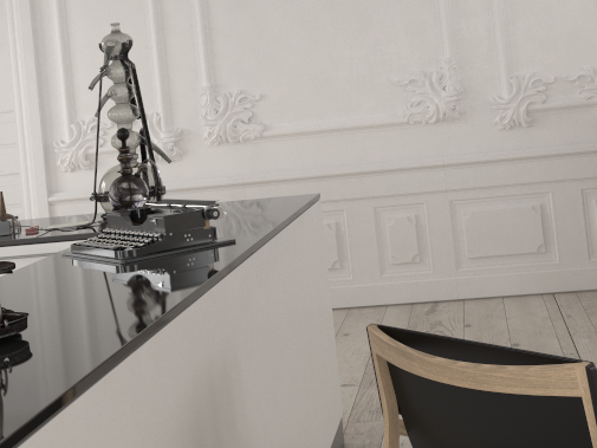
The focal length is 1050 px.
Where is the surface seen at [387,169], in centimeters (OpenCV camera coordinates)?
(51, -31, 599)

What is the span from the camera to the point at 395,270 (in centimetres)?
610

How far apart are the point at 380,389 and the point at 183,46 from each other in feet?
14.1

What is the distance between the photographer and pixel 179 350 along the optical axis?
1917mm

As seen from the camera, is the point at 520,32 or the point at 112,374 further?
the point at 520,32

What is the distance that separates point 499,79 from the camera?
231 inches

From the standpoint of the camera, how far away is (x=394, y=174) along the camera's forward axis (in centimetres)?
600

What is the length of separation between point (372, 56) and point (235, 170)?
1050 millimetres

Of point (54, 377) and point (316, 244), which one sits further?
point (316, 244)

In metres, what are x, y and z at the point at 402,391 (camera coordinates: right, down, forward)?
(0.21, 0.33, 2.14)

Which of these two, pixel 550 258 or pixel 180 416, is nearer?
pixel 180 416

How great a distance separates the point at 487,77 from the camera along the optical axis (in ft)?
19.3

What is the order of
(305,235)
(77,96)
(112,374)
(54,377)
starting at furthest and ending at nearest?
(77,96), (305,235), (112,374), (54,377)

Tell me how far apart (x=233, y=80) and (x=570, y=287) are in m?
2.24

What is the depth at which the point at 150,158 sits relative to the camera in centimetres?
337

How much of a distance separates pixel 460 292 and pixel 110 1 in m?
2.66

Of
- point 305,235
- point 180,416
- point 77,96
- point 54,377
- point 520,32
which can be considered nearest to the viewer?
point 54,377

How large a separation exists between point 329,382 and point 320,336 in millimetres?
187

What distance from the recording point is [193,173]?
6.21 meters

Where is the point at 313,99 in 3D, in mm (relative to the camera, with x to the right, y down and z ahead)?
(89, -716, 6043)

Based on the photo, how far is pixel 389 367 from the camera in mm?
2140

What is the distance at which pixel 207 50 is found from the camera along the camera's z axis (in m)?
6.08

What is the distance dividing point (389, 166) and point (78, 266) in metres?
3.62
